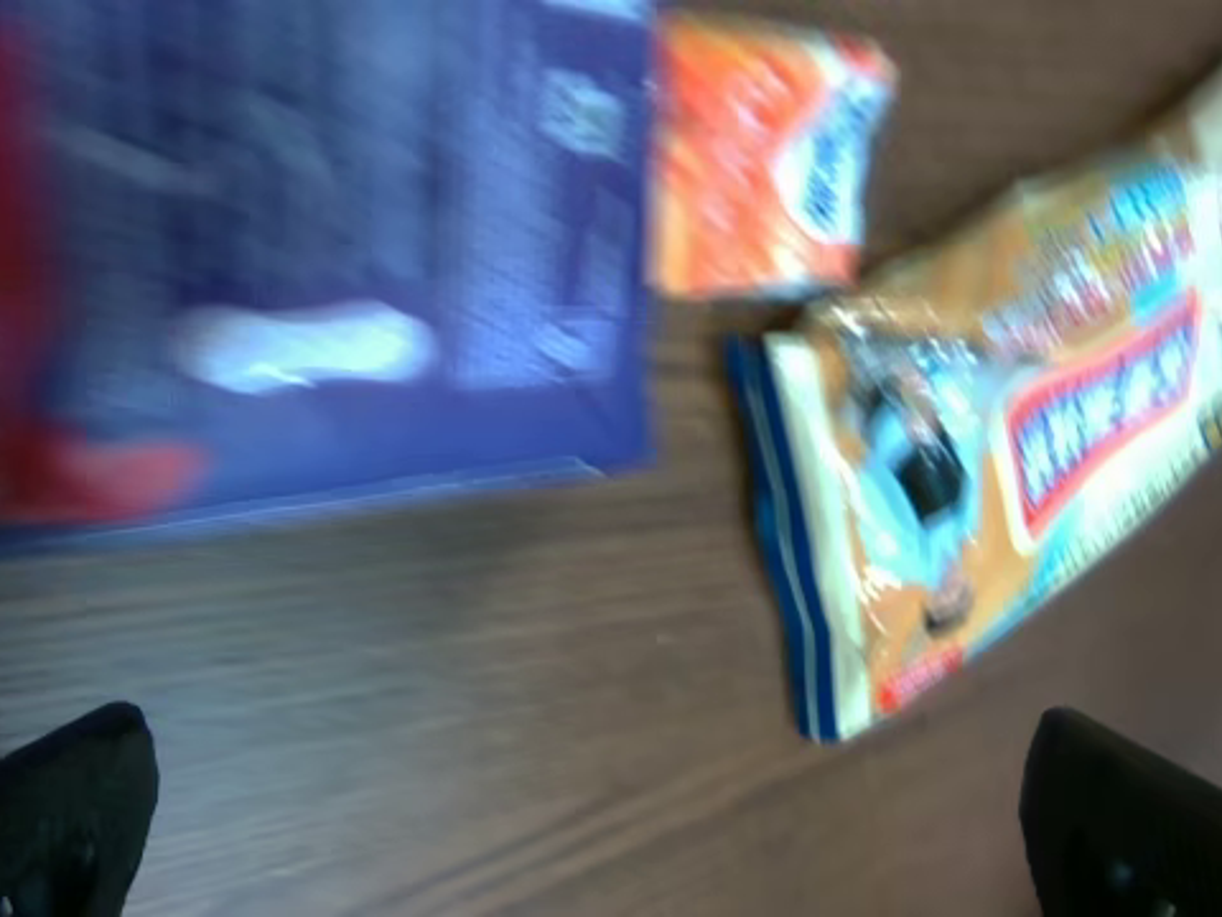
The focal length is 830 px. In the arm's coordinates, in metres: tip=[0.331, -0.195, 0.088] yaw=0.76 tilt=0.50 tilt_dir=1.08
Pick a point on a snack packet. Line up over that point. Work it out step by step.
Snack packet: pixel (991, 403)
Going straight down, the gripper lands at: (362, 494)
Error right in the image ~ 0.162 m
Error up in the image ~ 0.010 m
Image right, in the arm's axes = (cos(yaw), sin(yaw)) = (cos(0.76), sin(0.76)) = (0.725, 0.689)
Image up, in the arm's axes = (-sin(yaw), cos(yaw)) = (-0.689, 0.725)
Move = error right * image right + error up * image up = 0.162 * (0.725, 0.689) + 0.010 * (-0.689, 0.725) = (0.111, 0.119) m
New position = tip + move = (0.331, -0.195) + (0.111, 0.119) = (0.442, -0.076) m
Distance to move = sqrt(0.111**2 + 0.119**2) = 0.163 m
Lined up before moving (within 0.02 m)? 0.163 >= 0.02, so no
